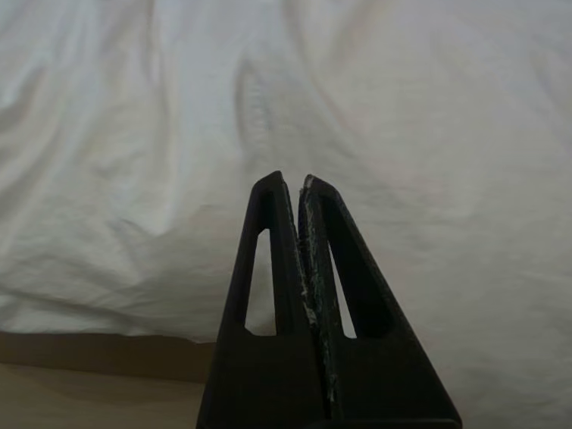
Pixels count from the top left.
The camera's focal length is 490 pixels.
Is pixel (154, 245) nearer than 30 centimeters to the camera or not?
Nope
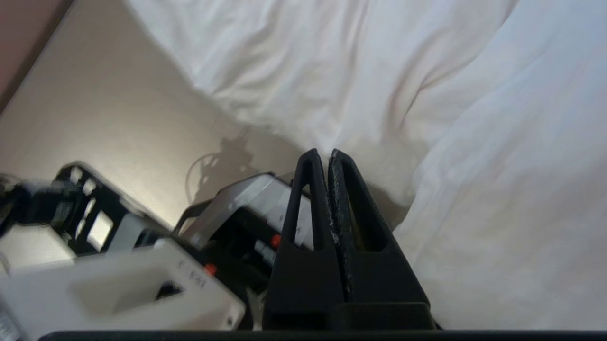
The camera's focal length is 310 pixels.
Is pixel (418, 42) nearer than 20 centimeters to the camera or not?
Nope
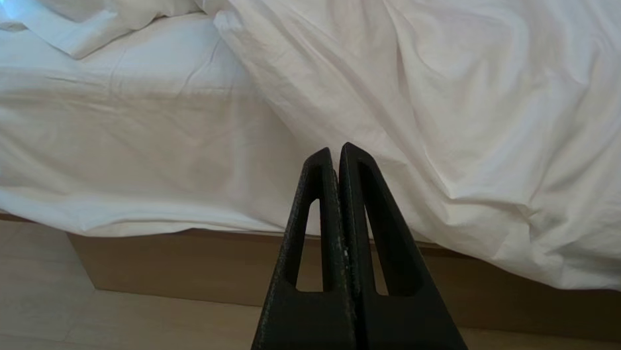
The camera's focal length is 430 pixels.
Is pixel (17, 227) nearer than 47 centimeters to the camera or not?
Nope
